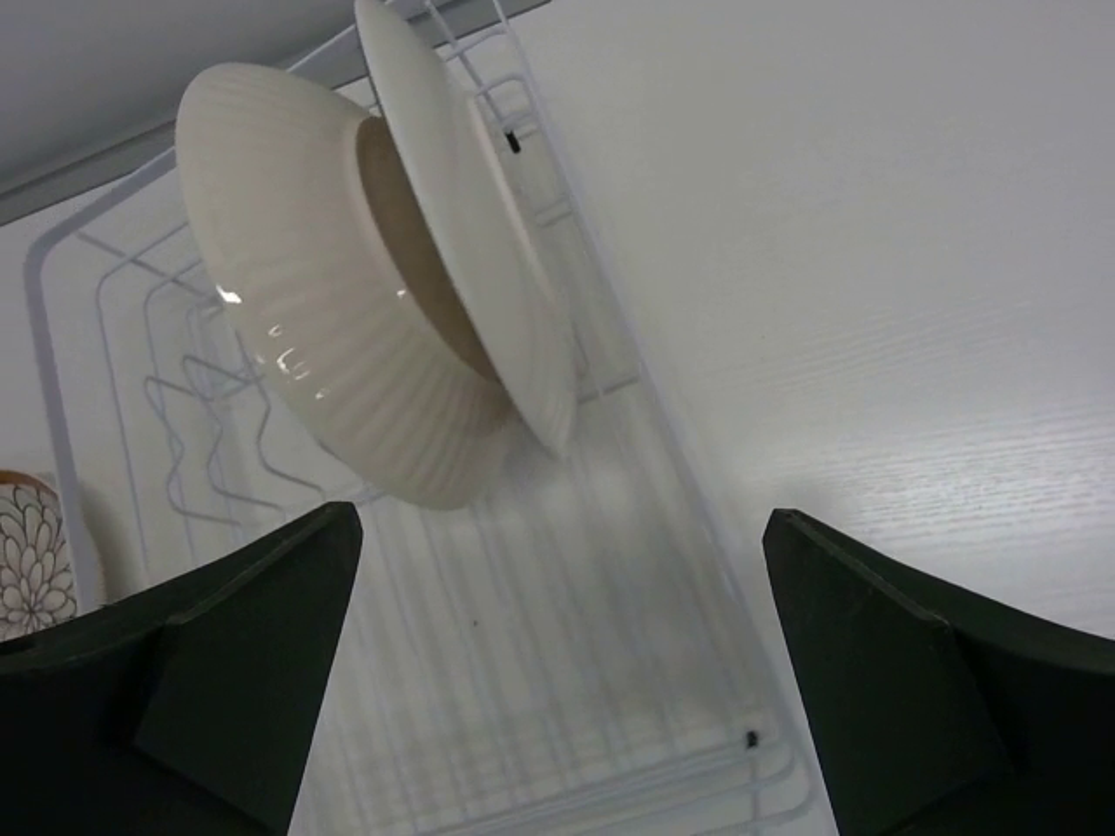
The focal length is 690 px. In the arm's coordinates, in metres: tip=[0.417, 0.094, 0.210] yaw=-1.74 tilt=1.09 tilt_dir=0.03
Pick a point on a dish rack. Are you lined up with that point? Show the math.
Dish rack: at (551, 666)
Where the gripper would land, going straight down: (711, 545)
Gap right in the picture: about -0.088 m
Gap up in the picture: about -0.063 m
Picture right, in the arm's axes = (cos(yaw), sin(yaw)) = (cos(-1.74), sin(-1.74)) = (-0.168, -0.986)
Picture up, in the arm's axes = (-sin(yaw), cos(yaw)) = (0.986, -0.168)
Move = gap right * picture right + gap up * picture up = -0.088 * (-0.168, -0.986) + (-0.063) * (0.986, -0.168) = (-0.047, 0.097) m
Goal = tip + move = (0.417, 0.094) + (-0.047, 0.097) = (0.370, 0.191) m
Distance to move = sqrt((-0.047)^2 + 0.097^2) = 0.108 m
Lined up (within 0.02 m)? 0.108 >= 0.02, so no
